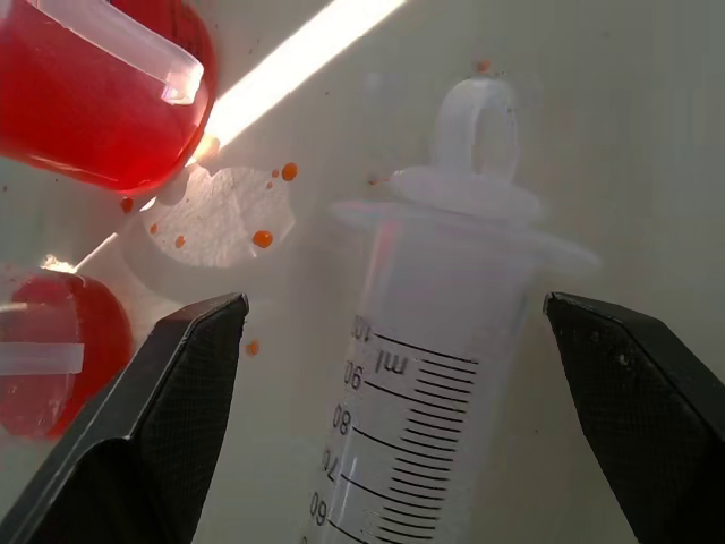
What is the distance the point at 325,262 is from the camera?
136 mm

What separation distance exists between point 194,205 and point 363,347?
0.108 meters

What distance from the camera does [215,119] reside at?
0.560ft

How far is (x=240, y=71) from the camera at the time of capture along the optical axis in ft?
0.554

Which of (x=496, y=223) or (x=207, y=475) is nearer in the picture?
(x=207, y=475)

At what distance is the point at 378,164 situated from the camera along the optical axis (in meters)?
0.132

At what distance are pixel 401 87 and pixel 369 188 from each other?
0.104 feet

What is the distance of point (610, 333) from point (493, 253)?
0.030 m

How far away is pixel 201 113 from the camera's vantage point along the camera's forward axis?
169 mm

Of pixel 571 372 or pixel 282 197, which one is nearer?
pixel 571 372

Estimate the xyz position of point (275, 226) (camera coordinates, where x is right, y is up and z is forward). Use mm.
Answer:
(-27, 15, 150)

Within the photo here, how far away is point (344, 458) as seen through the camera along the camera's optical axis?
94 millimetres

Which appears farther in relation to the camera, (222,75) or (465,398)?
(222,75)

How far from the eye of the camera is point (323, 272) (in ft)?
0.447

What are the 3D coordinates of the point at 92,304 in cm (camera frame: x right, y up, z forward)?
(-10.0, -1.2, 16.8)

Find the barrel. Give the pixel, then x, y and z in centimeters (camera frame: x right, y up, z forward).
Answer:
(431, 339), at (1.5, -1.4, 9.0)

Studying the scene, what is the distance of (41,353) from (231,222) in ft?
0.262

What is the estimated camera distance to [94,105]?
0.141 meters
